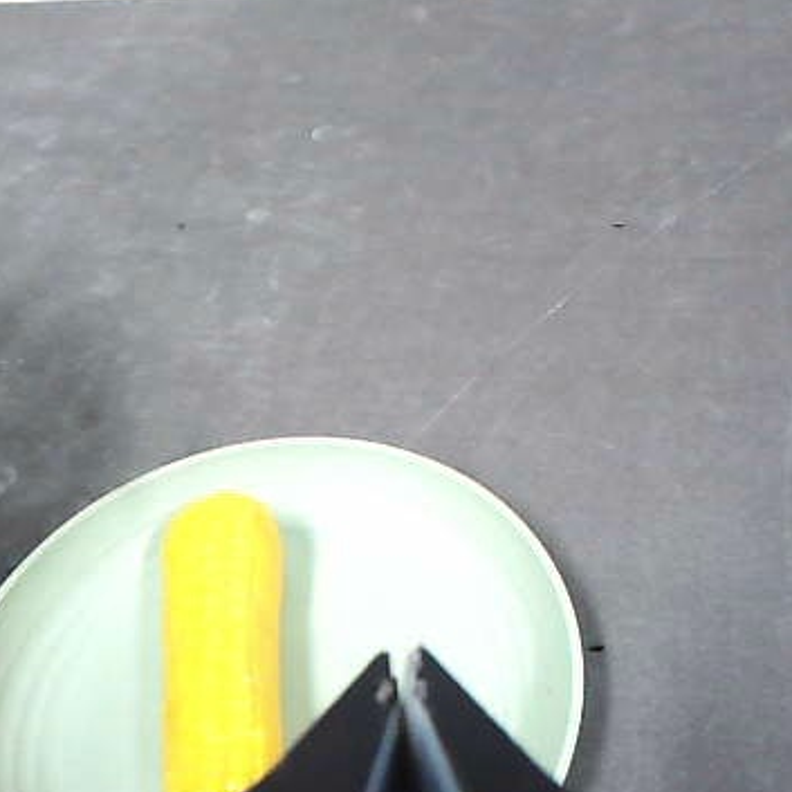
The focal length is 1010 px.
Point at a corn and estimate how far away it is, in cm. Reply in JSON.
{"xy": [223, 654], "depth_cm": 30.4}
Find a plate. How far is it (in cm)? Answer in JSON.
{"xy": [499, 586], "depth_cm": 34.7}
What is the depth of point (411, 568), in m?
0.36
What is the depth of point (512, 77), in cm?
61.0
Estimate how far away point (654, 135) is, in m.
0.55
